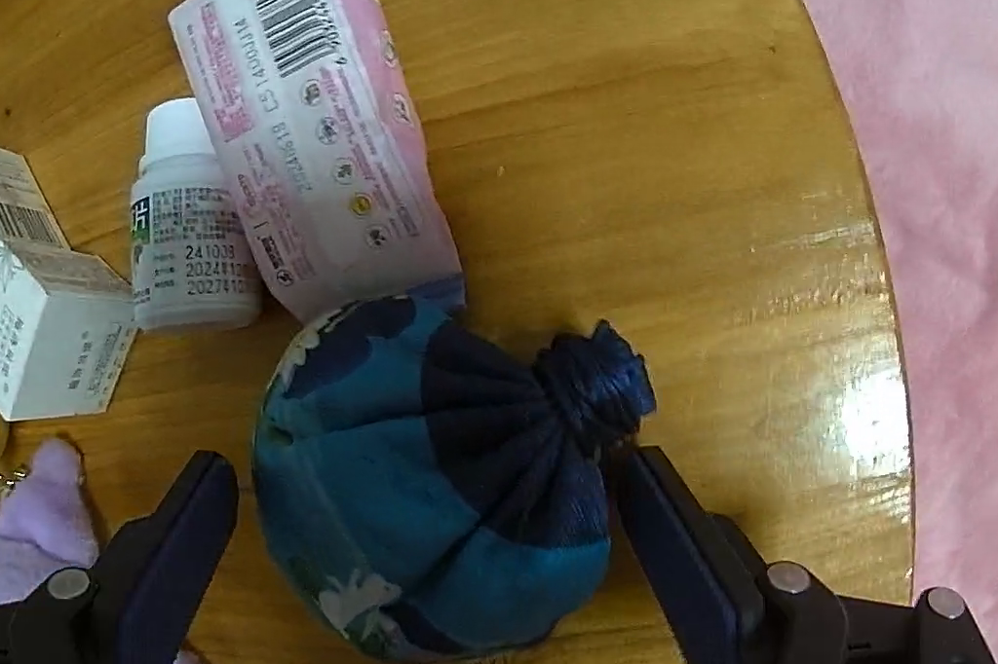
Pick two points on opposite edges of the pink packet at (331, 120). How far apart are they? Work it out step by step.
True size ≈ 4.2 cm
Opposite edges: (219, 160), (409, 94)
Size in pixels = √((409 - 219)² + (160 - 94)²) = 201 px
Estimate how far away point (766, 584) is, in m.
0.072
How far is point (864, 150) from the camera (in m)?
0.209
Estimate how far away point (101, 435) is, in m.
0.166
